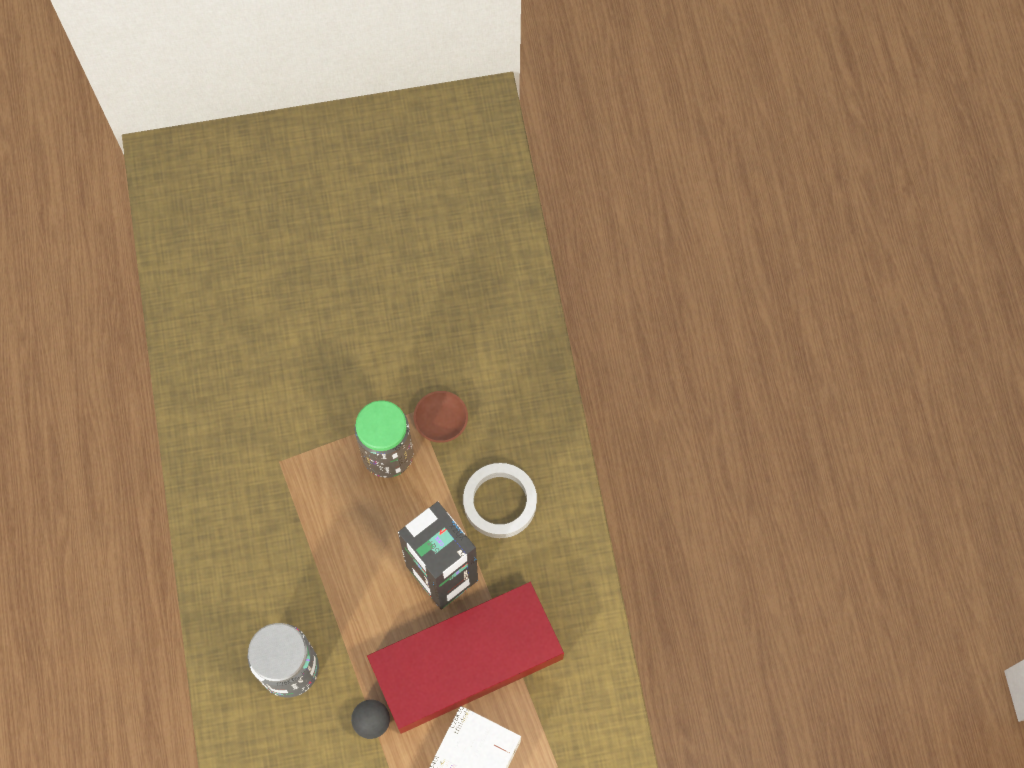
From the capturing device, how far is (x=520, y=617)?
227.0 cm

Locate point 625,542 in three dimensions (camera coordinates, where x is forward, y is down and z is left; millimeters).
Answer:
(3281, 310, -222)

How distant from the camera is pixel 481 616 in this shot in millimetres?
2270

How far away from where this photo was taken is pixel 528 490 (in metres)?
2.357

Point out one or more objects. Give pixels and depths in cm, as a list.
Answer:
- box [439,555]: 214.3 cm
- jar [384,439]: 225.6 cm

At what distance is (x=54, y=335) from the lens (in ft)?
11.206

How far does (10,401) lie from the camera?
3.369 m

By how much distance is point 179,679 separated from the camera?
125.62 inches

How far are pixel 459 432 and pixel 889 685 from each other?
123.6 centimetres

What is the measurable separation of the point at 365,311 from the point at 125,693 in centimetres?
112.1

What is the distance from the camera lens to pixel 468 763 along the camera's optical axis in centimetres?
220.1

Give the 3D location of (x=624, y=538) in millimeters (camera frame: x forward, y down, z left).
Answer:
(3283, 303, -220)

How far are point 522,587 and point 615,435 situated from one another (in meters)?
1.099

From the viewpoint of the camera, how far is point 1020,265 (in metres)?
3.474

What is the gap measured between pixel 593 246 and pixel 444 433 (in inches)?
45.99

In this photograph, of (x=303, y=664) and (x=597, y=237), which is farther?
(x=597, y=237)

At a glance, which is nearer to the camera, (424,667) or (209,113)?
(424,667)

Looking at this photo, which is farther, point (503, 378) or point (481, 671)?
point (503, 378)
